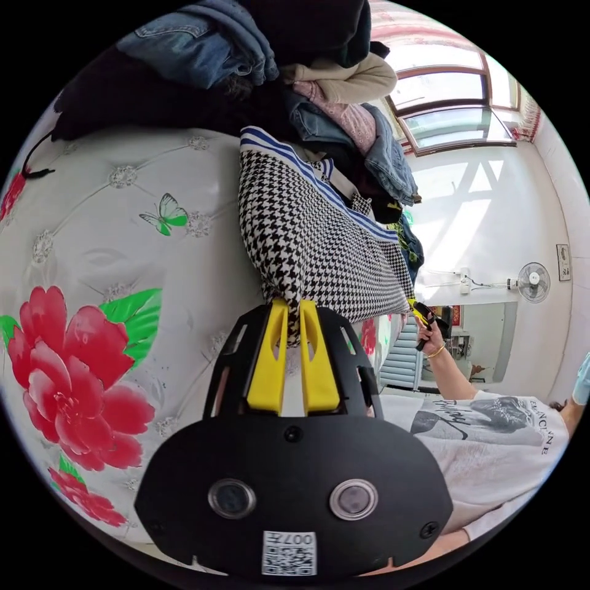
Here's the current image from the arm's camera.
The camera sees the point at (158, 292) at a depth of 131 mm.
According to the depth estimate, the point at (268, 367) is 75 mm from the camera.
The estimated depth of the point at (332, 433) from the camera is 46 mm.
